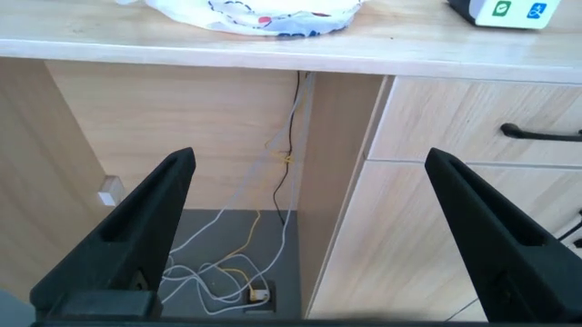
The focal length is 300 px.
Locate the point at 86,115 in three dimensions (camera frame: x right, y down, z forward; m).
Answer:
(-0.634, -0.172, 0.954)

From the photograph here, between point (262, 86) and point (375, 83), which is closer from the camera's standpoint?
point (375, 83)

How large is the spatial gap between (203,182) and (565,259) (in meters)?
1.168

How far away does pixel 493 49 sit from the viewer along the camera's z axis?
0.347 m

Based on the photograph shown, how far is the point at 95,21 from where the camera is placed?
33.9 centimetres

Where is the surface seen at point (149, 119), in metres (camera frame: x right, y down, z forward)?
(-0.442, -0.161, 0.964)

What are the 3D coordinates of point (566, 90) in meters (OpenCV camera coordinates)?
(0.310, -0.090, 0.342)

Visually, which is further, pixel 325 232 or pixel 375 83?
pixel 325 232

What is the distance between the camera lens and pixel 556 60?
1.106 feet

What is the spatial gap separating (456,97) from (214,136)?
80.0 centimetres

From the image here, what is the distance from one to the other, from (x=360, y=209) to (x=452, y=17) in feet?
1.001

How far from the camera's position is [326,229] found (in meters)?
0.637

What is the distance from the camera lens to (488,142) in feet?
1.296

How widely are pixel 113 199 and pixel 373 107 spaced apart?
41.62 inches

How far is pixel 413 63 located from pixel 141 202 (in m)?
0.307

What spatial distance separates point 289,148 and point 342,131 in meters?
0.527

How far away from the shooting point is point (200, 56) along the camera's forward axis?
30.4 cm

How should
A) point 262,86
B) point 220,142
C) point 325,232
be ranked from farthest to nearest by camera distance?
point 220,142
point 262,86
point 325,232

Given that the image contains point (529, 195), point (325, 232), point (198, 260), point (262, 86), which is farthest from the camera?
point (198, 260)

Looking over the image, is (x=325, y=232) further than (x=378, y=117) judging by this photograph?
Yes

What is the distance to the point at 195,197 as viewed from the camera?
4.064ft

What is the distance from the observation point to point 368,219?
1.710 ft

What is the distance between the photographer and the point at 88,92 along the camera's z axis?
895mm
